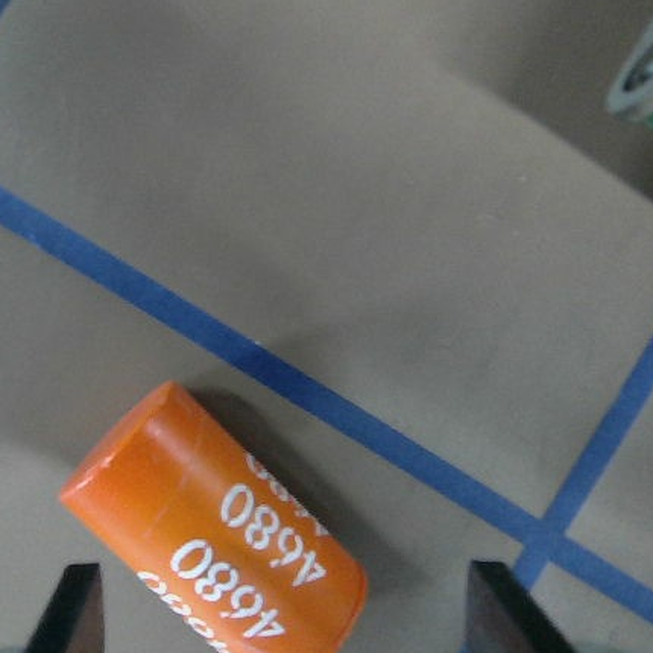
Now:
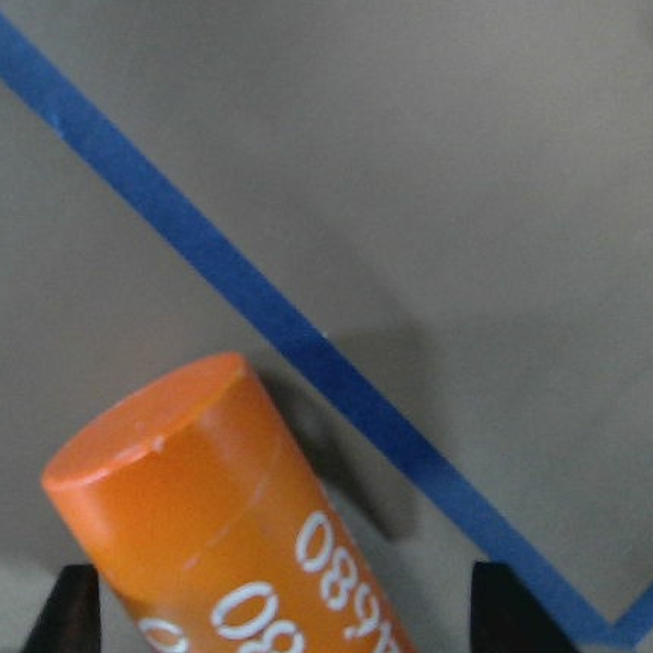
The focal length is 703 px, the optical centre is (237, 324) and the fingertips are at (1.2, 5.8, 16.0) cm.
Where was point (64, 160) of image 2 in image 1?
[44, 262]
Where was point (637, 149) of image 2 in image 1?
[462, 153]
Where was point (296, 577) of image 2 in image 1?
[224, 532]
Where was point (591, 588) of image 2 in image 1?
[515, 492]
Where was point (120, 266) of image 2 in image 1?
[99, 326]
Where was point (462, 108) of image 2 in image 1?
[320, 155]
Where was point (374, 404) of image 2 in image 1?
[306, 386]
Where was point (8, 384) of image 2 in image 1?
[38, 427]
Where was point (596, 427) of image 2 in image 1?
[485, 367]
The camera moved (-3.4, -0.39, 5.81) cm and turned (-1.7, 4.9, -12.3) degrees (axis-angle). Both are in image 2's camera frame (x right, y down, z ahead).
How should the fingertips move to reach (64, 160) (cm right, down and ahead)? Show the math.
Match in image 1: (44, 262)
Lens distortion: small
Without the rotation = (44, 262) rotated by (1.7, -4.9, 12.3) degrees = (-2, 192)
Disparity in x = -2 - 64 = -66 px
Pixels from centre = -2 - 237 = -239 px
Depth = (focal length × move right - pixels from centre × move ahead) / disparity = (703 × (-3.4) - (-239) × 5.81) / (-66) = (-2390.2 - (-1388.59)) / (-66) = -1001.61 / (-66) = 15.2 cm
Right of the camera = (x - centre x) × depth / focal length = (64 - 237) × 15.2 / 703 = -3.7 cm
Down from the camera = (y - centre y) × depth / focal length = (160 - 324) × 15.2 / 703 = -3.5 cm
From the fingertips = (right, down, depth) - fingertips = (-3.7, -3.5, 15.2) - (1.2, 5.8, 16.0) = (-4.9, -9.3, -0.8) cm
If I closed now, would that point be between the fingertips? no
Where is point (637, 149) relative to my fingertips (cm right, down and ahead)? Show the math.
Match in image 1: (462, 153)
Lens distortion: small
Without the rotation = (462, 153) rotated by (1.7, -4.9, 12.3) degrees = (432, 180)
Disparity in x = 432 - 637 = -205 px
Pixels from centre = 432 - 237 = 195 px
Depth = (focal length × move right - pixels from centre × move ahead) / disparity = (703 × (-3.4) - 195 × 5.81) / (-205) = (-2390.2 - 1132.95) / (-205) = -3523.15 / (-205) = 17.2 cm
Right of the camera = (x - centre x) × depth / focal length = (637 - 237) × 17.2 / 703 = 9.8 cm
Down from the camera = (y - centre y) × depth / focal length = (149 - 324) × 17.2 / 703 = -4.3 cm
From the fingertips = (right, down, depth) - fingertips = (9.8, -4.3, 17.2) - (1.2, 5.8, 16.0) = (8.6, -10.1, 1.2) cm
If I closed now, would that point be between the fingertips? no
